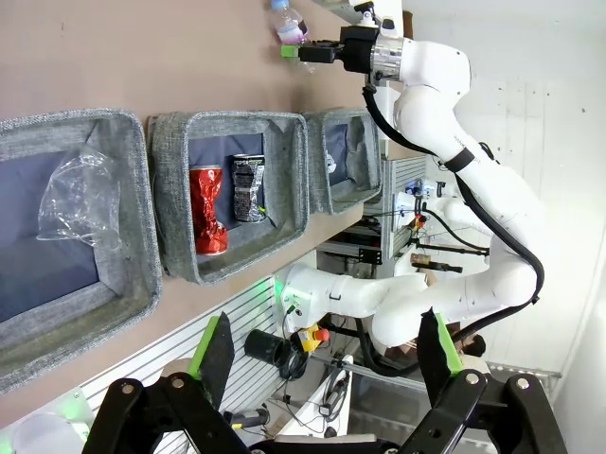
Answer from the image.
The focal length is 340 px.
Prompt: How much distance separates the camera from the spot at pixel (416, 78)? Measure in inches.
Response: 20.6 in

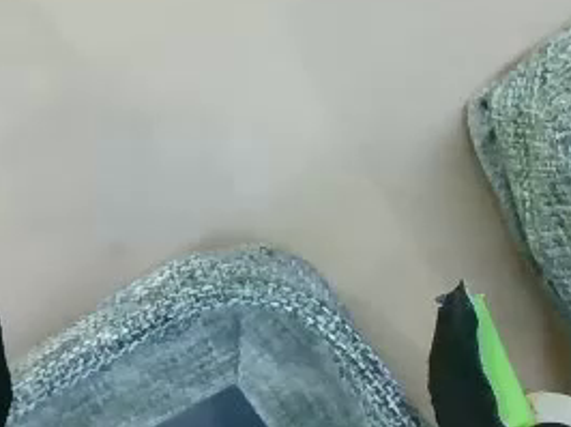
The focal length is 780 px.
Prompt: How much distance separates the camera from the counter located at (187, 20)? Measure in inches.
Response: 9.5 in

